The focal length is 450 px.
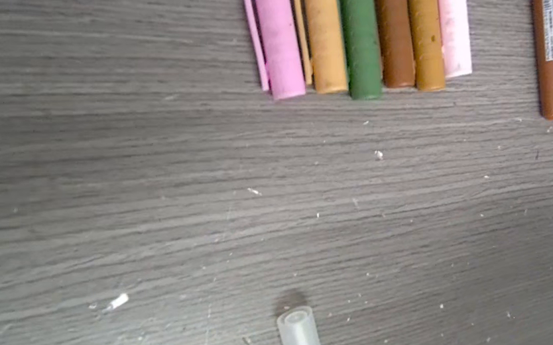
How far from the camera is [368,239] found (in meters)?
0.20

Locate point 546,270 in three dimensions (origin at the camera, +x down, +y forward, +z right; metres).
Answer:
(0.055, 0.244, 0.163)

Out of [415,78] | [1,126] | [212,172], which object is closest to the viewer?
[1,126]

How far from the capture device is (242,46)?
0.18 m

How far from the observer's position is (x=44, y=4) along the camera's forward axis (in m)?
0.16

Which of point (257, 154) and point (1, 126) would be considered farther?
point (257, 154)

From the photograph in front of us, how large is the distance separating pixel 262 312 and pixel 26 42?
0.12 meters

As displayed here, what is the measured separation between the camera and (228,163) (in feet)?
0.60

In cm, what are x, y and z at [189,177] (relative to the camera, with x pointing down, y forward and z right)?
(0.2, 17.8, -3.2)

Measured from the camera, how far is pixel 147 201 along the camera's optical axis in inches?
6.85

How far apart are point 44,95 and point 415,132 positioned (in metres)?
0.15

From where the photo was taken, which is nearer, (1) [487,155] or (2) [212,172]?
(2) [212,172]

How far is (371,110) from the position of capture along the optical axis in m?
0.20

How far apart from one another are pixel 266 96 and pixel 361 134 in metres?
0.05

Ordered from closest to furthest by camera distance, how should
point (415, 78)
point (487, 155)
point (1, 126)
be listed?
point (1, 126), point (415, 78), point (487, 155)

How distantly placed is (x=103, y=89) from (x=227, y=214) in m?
0.06

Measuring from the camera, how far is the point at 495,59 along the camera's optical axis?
225mm

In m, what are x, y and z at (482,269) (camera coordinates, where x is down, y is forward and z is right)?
(0.050, 0.227, 0.113)

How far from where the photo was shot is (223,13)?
18.0 cm

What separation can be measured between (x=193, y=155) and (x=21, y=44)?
0.207 feet

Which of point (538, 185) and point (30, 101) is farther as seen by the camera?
point (538, 185)

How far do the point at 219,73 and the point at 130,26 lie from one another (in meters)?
0.03

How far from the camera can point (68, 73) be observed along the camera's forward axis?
6.49 inches
